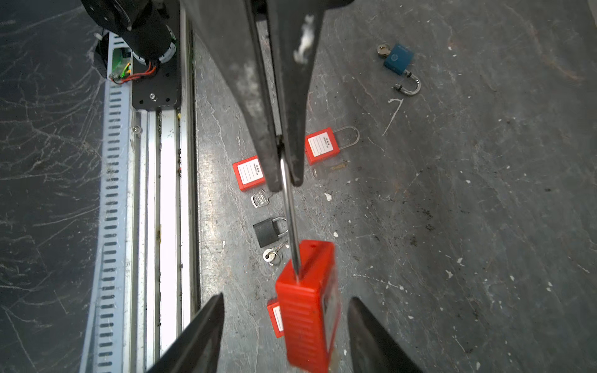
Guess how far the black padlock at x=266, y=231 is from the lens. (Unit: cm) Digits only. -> 29.2
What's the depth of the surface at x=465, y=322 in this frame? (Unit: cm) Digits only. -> 28.8
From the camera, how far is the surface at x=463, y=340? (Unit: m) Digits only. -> 0.285
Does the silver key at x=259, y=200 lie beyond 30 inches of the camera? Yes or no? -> No.
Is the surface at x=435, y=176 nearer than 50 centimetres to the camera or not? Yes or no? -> Yes.
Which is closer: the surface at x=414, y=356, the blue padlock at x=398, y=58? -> surface at x=414, y=356
